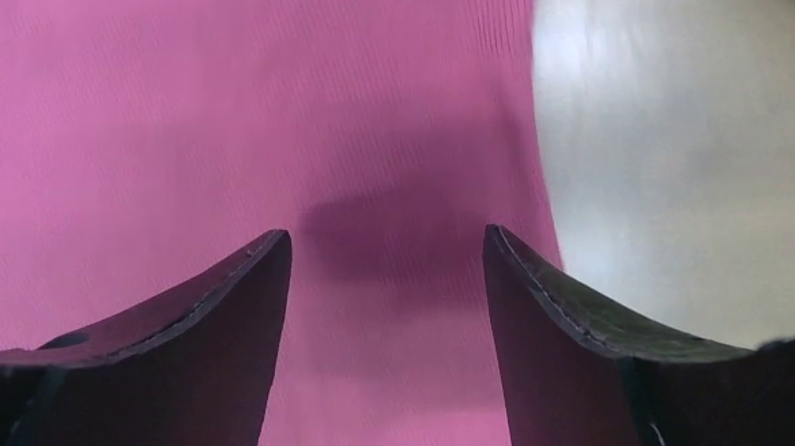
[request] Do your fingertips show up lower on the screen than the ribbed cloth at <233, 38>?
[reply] yes
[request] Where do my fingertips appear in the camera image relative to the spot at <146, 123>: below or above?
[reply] below
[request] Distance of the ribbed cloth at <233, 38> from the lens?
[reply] 15.5 centimetres
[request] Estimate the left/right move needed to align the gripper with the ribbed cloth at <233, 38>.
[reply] left: 4.4 centimetres
